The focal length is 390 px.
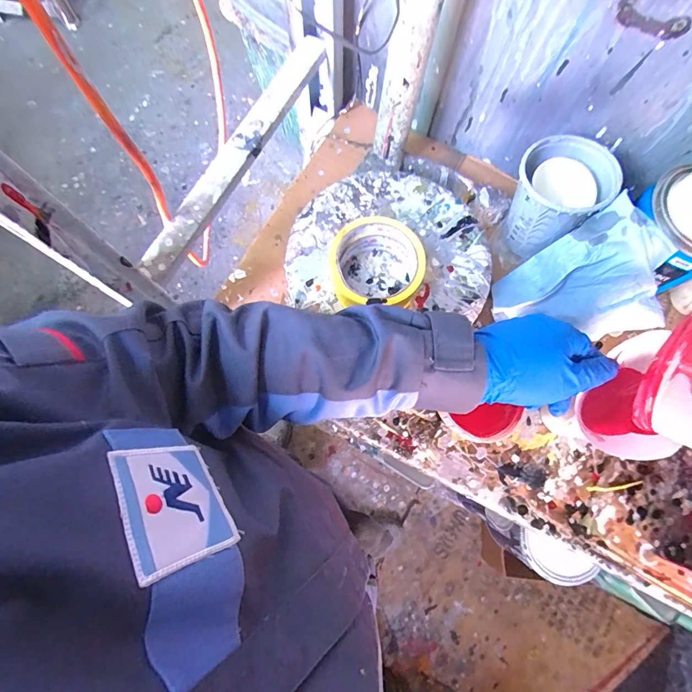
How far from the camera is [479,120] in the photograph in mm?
483

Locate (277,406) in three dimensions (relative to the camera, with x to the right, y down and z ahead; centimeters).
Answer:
(-5.3, 4.6, 29.9)

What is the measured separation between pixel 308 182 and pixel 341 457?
94.9 cm

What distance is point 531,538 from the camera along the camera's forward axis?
2.426 ft

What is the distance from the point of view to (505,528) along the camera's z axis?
76.4 cm

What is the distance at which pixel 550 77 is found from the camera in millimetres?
400

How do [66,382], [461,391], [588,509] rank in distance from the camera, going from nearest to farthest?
[66,382]
[461,391]
[588,509]

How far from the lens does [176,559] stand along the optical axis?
0.185 metres

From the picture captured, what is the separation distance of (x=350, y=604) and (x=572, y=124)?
51.8 centimetres

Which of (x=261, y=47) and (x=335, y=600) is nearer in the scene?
(x=335, y=600)

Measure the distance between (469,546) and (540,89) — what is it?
4.038 ft

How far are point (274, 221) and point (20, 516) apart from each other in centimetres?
41.8

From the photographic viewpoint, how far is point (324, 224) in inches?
16.95

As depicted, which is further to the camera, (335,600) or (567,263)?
(567,263)

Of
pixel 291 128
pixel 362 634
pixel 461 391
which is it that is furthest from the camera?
pixel 291 128

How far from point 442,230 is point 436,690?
1.302m

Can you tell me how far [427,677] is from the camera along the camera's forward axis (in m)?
1.119

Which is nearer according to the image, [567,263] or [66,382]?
[66,382]

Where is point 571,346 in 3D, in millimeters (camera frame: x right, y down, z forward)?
(175, 1, 303)

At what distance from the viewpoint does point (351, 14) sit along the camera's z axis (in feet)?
1.423

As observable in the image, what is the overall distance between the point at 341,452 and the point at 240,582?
1.083 meters

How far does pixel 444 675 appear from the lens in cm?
112.4

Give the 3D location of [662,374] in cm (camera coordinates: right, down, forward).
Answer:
(20.4, 1.8, 25.1)
